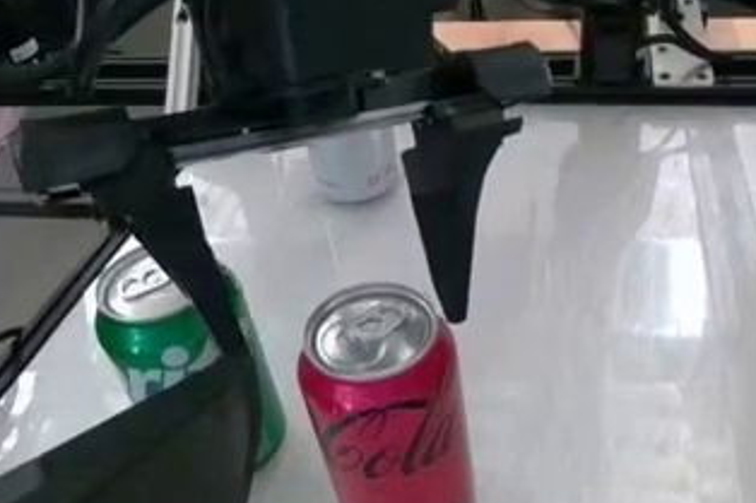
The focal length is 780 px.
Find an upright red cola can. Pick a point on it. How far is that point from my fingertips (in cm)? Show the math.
Where the fingertips would meet: at (537, 402), depth ≈ 10.9 cm
Upright red cola can: at (386, 422), depth ≈ 29.2 cm
Ahead = object depth - fingertip depth = 29.2 - 10.9 = 18.3 cm
Right of the fingertips ≈ -3.9 cm
Down from the fingertips ≈ 3.9 cm
Distance = √(ahead² + right² + down²) = √(18.3² + (-3.9)² + 3.9²) = 19.1 cm
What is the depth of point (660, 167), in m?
0.616
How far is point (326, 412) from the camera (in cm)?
29.3
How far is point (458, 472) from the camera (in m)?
0.338
